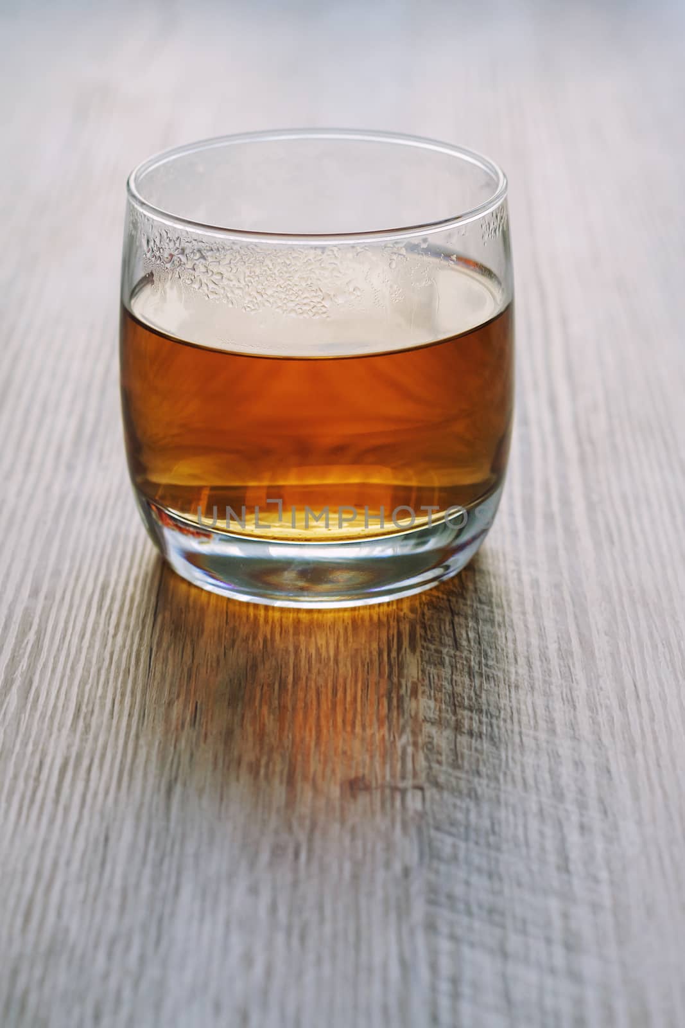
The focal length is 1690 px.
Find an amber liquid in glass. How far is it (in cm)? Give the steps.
Position in the image: (315, 432)
Opposite edges: (128, 435), (510, 429)
Span in pixels = sqrt((510 - 128)^2 + (435 - 429)^2) = 382 px
True span: about 7.9 cm
Distance from the camera = focal length * true span / span in pixels = 1690 * 7.9 / 382 = 35.0 cm
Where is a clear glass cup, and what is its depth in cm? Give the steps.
Position in the image: (318, 360)
Opposite edges: (314, 133), (318, 606)
Span in pixels = sqrt((318 - 314)^2 + (606 - 133)^2) = 473 px
True span: about 9.8 cm
Distance from the camera = focal length * true span / span in pixels = 1690 * 9.8 / 473 = 35.0 cm
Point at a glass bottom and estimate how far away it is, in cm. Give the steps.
Position in the image: (320, 559)
Opposite edges: (169, 563), (472, 556)
Span in pixels = sqrt((472 - 169)^2 + (563 - 556)^2) = 303 px
True span: about 6.5 cm
Distance from the camera = focal length * true span / span in pixels = 1690 * 6.5 / 303 = 36.3 cm
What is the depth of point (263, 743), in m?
0.329
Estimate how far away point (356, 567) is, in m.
0.357
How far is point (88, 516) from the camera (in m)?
0.412
